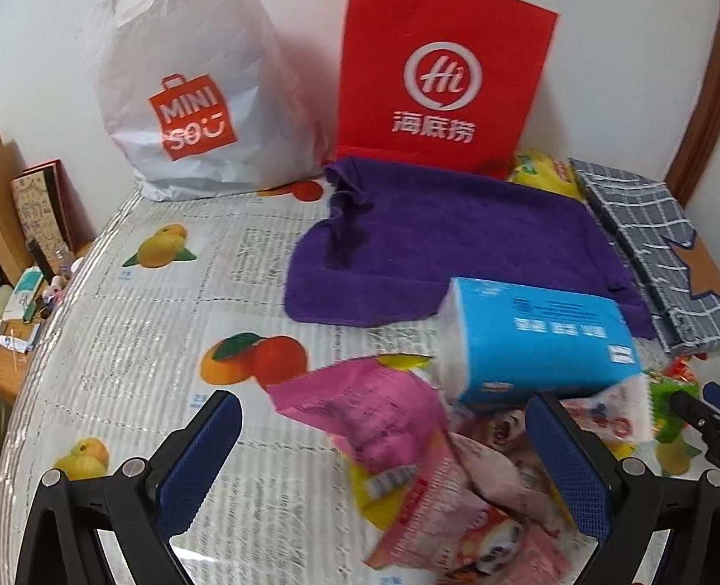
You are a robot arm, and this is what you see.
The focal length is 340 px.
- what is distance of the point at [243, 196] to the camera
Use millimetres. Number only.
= 386
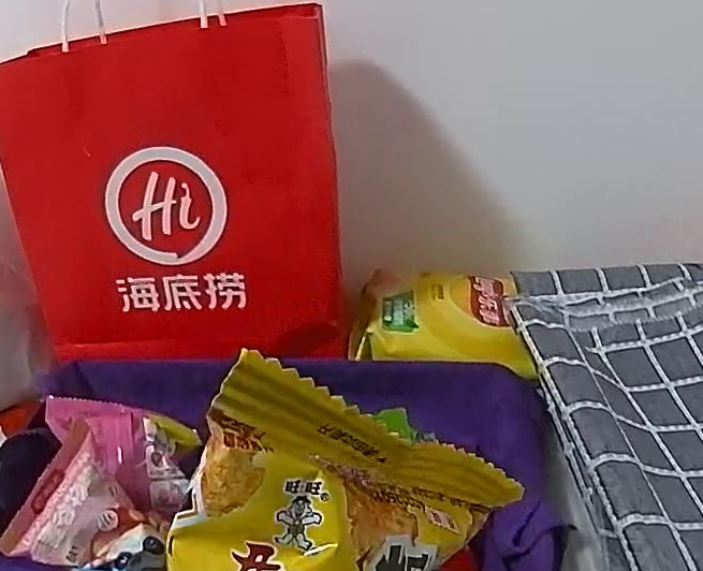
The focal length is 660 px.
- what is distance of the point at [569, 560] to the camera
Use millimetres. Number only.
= 343
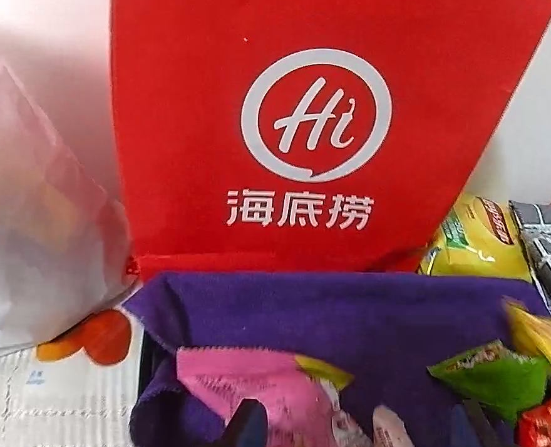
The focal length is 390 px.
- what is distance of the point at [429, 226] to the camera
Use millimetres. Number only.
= 268
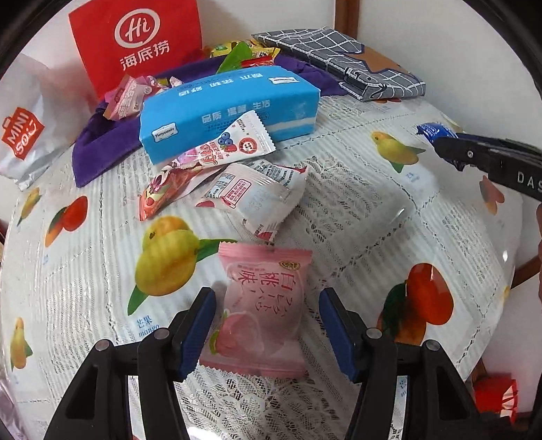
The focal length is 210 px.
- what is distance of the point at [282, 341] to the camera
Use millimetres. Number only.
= 94
